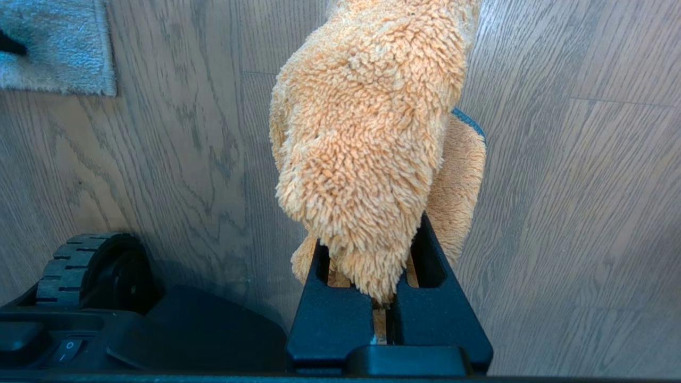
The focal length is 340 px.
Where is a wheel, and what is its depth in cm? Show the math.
Location: (83, 257)
Edges: (64, 244), (96, 283)
Size in pixels = √((96 − 64)² + (283 − 244)²) = 50 px
Actual size ≈ 6.2 cm
Distance from the camera = focal length × actual size ÷ size in pixels = 340 × 6.2 ÷ 50 = 42.2 cm
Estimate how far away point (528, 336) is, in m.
0.581
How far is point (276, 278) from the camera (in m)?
0.528
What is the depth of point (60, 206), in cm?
48.2
